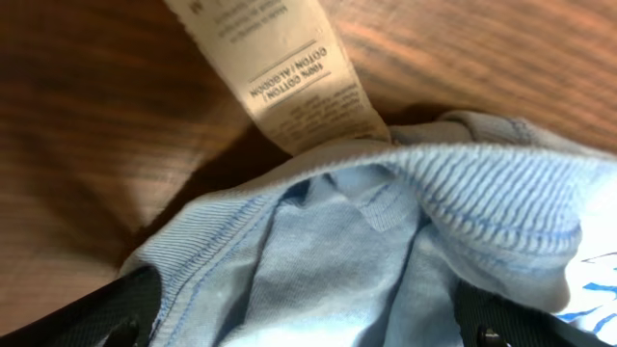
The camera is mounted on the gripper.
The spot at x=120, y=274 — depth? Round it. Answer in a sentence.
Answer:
Relative to the camera, the spot at x=120, y=274 sits at a depth of 4 in.
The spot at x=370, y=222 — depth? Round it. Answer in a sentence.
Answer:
Relative to the camera, the spot at x=370, y=222 sits at a depth of 3 in.
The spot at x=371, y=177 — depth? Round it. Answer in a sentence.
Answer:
Relative to the camera, the spot at x=371, y=177 sits at a depth of 3 in.
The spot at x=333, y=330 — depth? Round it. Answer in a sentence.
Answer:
Relative to the camera, the spot at x=333, y=330 sits at a depth of 4 in.
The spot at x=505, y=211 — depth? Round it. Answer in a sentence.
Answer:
Relative to the camera, the spot at x=505, y=211 sits at a depth of 3 in.
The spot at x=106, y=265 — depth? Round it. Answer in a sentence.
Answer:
Relative to the camera, the spot at x=106, y=265 sits at a depth of 4 in.
